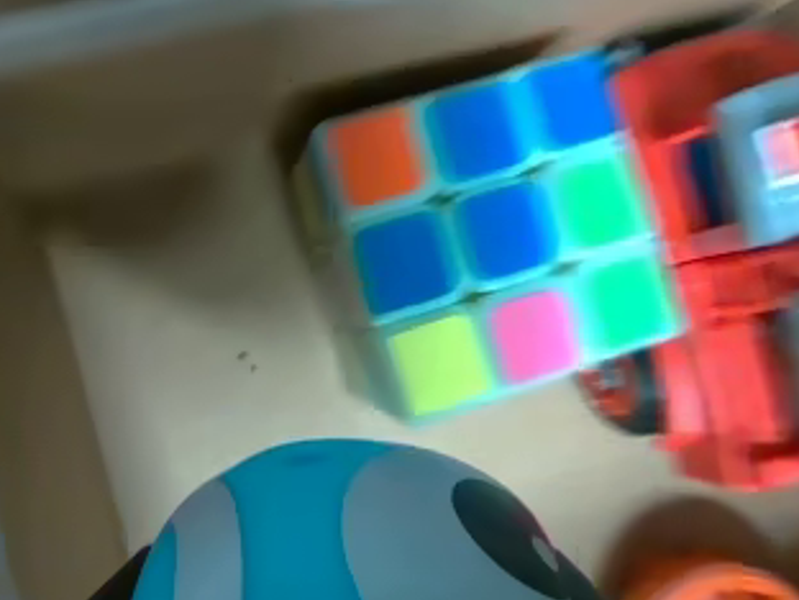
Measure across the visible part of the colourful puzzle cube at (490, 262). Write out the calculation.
Physical size ≈ 5.5 cm
Opposite edges: (440, 90), (526, 385)
Size in pixels = √((526 − 440)² + (385 − 90)²) = 307 px
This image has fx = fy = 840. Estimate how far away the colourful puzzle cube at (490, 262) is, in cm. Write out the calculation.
Depth = focal length × physical size / size in pixels = 840 × 5.5 / 307 = 15.0 cm
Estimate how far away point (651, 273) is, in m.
0.154
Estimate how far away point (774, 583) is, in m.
0.185
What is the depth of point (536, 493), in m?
0.213
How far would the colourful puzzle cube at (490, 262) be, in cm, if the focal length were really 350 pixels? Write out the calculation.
Depth = focal length × physical size / size in pixels = 350 × 5.5 / 307 = 6.3 cm
